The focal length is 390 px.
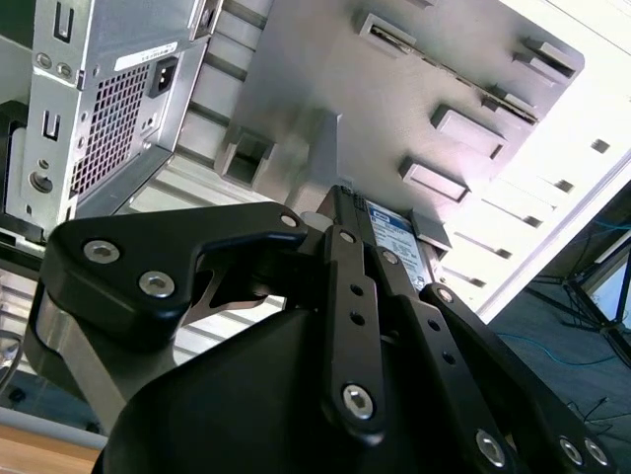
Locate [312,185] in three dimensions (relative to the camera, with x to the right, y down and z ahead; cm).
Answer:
(-0.1, -2.3, 18.4)

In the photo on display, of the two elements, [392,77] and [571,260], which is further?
[571,260]

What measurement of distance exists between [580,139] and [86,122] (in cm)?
34.5

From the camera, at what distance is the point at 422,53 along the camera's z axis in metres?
0.270

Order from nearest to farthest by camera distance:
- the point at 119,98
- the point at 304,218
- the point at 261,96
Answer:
1. the point at 304,218
2. the point at 119,98
3. the point at 261,96

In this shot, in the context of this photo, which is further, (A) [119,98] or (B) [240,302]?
(A) [119,98]

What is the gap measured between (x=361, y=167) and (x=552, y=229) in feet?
0.624

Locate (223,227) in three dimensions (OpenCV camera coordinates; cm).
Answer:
(-2.3, -0.2, 9.9)

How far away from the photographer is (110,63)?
14.9 cm

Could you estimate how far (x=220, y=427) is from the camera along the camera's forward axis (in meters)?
0.058

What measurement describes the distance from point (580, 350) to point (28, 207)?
1.889 meters

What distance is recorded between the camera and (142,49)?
0.563 ft

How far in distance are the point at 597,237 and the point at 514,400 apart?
1.441 meters

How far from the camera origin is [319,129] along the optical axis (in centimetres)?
29.1

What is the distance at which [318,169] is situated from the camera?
201 mm

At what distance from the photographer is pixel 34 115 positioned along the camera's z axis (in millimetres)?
142

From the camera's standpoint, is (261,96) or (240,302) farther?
(261,96)

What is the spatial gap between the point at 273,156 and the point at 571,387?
192.5cm

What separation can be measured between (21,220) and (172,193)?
0.184 metres

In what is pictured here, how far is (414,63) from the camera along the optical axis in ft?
0.921

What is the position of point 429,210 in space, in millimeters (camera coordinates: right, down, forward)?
(101, -21, 345)

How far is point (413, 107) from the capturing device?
0.974 ft

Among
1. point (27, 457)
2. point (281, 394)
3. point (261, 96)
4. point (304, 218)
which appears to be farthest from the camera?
point (27, 457)
